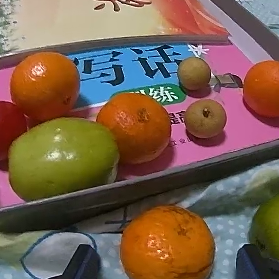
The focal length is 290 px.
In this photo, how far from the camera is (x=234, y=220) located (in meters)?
0.143

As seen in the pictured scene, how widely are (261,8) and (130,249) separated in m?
0.334

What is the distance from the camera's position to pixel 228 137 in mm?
174

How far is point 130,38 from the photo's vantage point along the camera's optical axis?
0.218 metres

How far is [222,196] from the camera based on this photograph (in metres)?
0.133

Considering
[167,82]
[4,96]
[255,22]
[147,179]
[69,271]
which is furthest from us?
[255,22]

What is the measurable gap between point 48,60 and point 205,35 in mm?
144

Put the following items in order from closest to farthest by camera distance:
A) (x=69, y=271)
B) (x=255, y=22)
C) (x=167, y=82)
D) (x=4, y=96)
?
1. (x=69, y=271)
2. (x=4, y=96)
3. (x=167, y=82)
4. (x=255, y=22)

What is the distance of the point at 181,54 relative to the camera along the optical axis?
22.5 cm

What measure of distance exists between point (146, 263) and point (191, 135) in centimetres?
8.9

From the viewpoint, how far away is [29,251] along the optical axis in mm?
105

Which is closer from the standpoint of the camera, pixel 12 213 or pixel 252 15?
pixel 12 213

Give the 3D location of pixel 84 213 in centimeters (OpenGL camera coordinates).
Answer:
(-2.4, -3.1, -12.0)

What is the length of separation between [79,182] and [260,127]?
0.426 ft

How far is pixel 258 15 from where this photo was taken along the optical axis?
0.995 ft

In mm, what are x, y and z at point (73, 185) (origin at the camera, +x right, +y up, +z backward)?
(-26, -18, -111)

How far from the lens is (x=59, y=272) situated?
0.111 metres

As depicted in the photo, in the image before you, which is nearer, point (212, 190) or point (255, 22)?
point (212, 190)

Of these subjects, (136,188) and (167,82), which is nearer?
(136,188)

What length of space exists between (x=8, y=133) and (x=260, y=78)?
0.153 m

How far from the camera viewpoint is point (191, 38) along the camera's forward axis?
23.6cm

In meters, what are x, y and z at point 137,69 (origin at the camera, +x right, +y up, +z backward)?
(-0.002, 0.051, -0.206)

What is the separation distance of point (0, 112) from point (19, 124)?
12 millimetres
